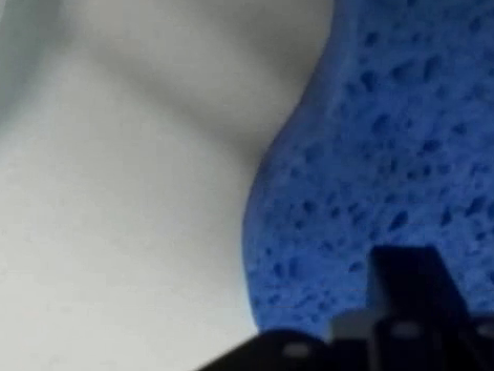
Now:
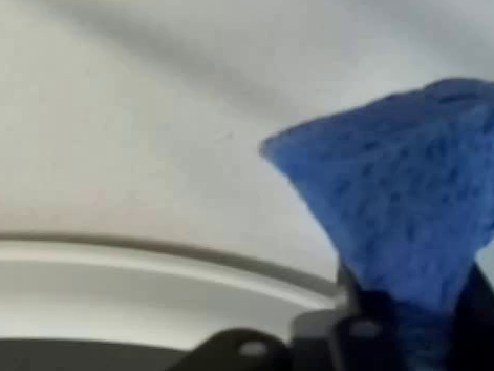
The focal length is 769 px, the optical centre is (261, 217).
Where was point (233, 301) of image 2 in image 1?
out of view
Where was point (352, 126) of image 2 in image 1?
moved
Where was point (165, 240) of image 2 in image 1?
out of view
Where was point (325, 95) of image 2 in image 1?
out of view
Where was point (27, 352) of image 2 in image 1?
out of view
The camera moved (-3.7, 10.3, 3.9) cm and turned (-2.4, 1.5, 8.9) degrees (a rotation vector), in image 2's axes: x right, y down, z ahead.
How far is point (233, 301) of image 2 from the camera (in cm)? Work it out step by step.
Match in image 1: out of view, so can't triangulate
Depth: about 21.8 cm
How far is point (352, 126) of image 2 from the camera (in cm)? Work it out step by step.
Match in image 1: it moved, so can't triangulate
Depth: about 14.3 cm
